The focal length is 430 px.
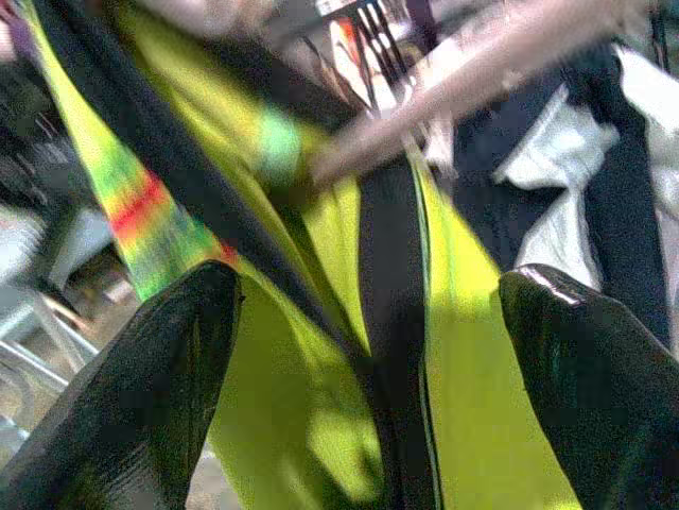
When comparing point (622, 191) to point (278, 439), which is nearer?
point (278, 439)

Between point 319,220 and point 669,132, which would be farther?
point 669,132

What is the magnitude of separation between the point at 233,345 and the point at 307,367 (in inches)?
1.00

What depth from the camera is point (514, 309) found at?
95 millimetres

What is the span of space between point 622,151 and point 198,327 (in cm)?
34.1

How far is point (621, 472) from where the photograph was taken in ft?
0.208

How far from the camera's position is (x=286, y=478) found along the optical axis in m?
0.108

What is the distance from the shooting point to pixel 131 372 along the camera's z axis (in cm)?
6.1

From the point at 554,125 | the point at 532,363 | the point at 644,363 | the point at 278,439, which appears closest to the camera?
the point at 644,363

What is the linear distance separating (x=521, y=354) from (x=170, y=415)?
0.071 metres

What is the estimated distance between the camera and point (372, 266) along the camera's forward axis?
0.117 meters

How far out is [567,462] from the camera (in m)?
0.076

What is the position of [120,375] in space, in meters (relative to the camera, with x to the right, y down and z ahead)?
(-0.031, 0.018, 0.061)

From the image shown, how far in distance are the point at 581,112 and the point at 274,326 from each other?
33.3 cm

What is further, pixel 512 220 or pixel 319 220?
pixel 512 220

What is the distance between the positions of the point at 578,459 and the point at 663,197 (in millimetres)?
293

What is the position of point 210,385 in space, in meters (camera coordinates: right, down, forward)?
(-0.024, 0.026, 0.082)

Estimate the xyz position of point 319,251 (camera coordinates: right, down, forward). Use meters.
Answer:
(-0.005, 0.000, 0.117)

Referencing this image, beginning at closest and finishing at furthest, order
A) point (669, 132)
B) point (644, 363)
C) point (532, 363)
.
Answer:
point (644, 363) → point (532, 363) → point (669, 132)

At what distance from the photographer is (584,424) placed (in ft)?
0.234

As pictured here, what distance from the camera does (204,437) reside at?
8.2cm

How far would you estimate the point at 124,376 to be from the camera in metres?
0.061

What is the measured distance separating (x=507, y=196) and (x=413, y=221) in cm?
36.1
